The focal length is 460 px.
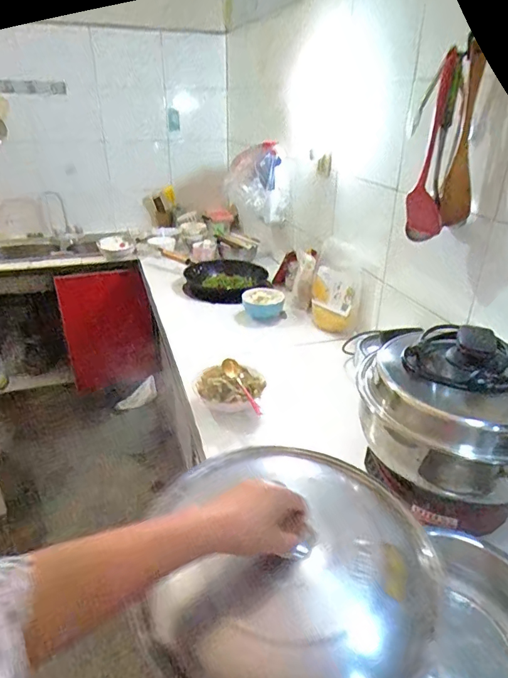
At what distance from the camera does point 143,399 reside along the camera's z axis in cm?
193.6

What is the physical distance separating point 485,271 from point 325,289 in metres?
0.561

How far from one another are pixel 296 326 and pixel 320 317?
0.278 ft

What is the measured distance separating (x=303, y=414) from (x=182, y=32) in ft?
4.507

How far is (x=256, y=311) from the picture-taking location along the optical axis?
1511 millimetres

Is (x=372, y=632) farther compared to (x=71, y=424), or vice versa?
(x=71, y=424)

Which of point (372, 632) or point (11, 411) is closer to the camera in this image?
point (372, 632)

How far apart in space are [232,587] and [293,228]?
4.992ft

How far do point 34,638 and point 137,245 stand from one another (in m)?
1.843

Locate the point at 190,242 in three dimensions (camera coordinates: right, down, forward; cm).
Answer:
(-28.3, -43.0, 202.6)

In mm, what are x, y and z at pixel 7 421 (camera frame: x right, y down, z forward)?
(-1177, 393, 2176)

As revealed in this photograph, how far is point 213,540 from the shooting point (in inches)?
18.08

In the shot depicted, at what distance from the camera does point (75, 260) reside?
80.08 inches

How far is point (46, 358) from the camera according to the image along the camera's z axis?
2591mm

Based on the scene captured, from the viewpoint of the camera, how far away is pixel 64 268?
2045mm

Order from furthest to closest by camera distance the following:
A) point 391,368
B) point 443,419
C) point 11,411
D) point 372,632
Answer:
point 11,411
point 391,368
point 443,419
point 372,632

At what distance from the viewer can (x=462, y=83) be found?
81.0 cm

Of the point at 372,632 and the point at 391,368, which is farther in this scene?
the point at 391,368

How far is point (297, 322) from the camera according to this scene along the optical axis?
150.1cm

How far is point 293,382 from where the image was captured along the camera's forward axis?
4.881ft

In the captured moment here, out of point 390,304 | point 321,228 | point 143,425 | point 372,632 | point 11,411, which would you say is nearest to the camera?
point 372,632

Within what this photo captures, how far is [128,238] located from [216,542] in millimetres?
1843

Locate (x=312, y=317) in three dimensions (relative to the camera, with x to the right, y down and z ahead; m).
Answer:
(0.193, -0.070, 1.521)
